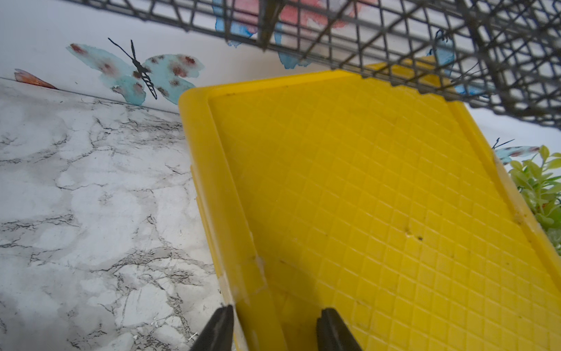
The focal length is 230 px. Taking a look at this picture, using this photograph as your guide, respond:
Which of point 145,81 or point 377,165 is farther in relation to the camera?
point 145,81

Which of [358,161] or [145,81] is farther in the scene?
[145,81]

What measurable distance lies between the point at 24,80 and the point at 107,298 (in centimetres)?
29.1

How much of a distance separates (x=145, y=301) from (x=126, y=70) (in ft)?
0.861

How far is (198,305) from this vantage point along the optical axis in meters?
0.272

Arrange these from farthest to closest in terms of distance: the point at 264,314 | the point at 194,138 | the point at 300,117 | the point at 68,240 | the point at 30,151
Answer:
the point at 30,151
the point at 68,240
the point at 300,117
the point at 194,138
the point at 264,314

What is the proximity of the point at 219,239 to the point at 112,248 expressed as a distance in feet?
0.842

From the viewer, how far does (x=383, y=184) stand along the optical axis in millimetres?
132

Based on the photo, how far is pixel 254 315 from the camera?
3.30 inches

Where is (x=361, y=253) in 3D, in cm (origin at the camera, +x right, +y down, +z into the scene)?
(3.9, 3.5, 11.2)

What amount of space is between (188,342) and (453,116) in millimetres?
328

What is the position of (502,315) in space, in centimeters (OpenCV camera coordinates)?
(11.7, 6.9, 12.3)

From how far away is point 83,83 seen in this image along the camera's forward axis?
30.5 cm

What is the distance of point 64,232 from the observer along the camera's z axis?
0.262 m

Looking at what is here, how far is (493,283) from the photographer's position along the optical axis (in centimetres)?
12.9

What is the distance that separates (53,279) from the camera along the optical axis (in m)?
0.243

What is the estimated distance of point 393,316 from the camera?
4.13 inches

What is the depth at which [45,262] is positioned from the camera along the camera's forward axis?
24.6cm

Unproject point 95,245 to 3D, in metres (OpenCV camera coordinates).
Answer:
(-0.221, 0.078, 0.266)

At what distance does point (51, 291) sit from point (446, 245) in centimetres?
36.7

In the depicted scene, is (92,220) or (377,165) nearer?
(377,165)

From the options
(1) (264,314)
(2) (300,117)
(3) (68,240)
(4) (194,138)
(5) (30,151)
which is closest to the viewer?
(1) (264,314)

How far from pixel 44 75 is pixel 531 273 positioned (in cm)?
50.9
